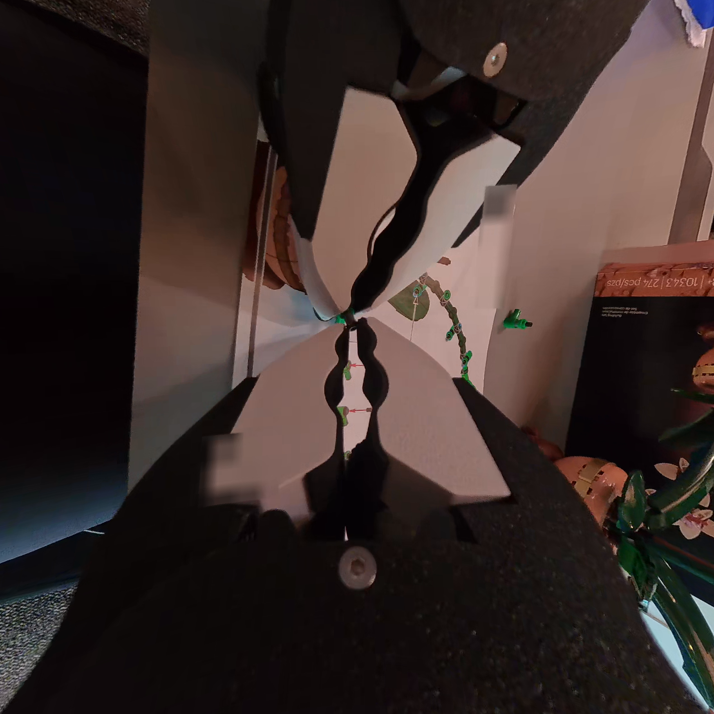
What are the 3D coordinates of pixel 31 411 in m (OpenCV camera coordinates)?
(-0.110, 0.018, 0.108)

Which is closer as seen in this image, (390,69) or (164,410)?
(390,69)

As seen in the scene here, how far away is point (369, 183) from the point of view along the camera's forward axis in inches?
3.56

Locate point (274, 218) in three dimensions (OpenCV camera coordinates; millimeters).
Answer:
(-35, -60, 135)

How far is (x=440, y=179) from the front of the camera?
9.8 cm

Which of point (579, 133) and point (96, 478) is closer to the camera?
point (96, 478)

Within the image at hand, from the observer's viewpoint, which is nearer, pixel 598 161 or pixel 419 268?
pixel 419 268

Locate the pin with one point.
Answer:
(351,325)

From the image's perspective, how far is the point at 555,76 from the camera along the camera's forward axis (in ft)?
0.26

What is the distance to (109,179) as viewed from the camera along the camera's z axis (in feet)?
0.36

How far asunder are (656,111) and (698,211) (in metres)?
0.23

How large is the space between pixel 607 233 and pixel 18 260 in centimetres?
42.4

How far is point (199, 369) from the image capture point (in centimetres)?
12.9

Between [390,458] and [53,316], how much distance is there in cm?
12.2

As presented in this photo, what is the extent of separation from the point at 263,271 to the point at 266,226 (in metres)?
0.02

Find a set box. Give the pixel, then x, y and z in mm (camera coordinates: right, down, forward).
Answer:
[655,360], at (261, 3, 274)

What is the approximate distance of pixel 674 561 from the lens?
19.6cm

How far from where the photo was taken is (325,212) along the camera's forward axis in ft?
0.30

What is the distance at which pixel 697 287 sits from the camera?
0.831 ft

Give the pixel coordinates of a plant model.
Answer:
(675, 523)
